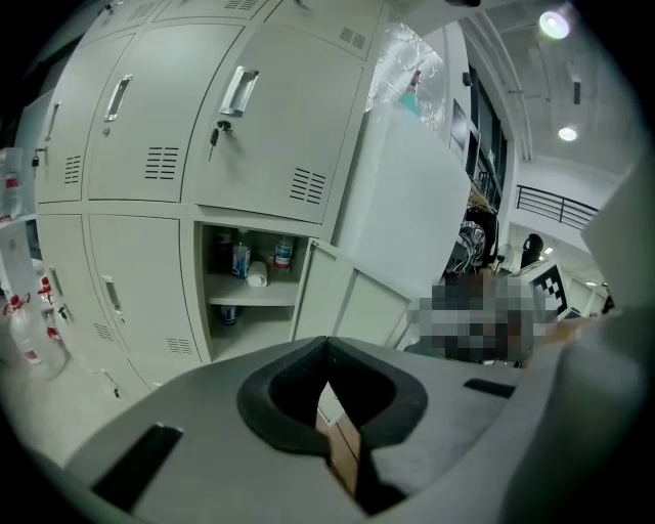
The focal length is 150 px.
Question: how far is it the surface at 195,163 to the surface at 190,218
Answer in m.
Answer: 0.102 m

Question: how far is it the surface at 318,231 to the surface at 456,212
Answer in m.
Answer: 0.519 m

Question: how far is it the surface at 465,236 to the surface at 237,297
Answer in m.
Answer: 1.093 m

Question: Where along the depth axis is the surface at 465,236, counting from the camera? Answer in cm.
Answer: 69.2 cm

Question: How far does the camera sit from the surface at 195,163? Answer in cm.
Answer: 19.7 cm

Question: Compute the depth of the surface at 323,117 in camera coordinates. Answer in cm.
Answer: 24.6 cm

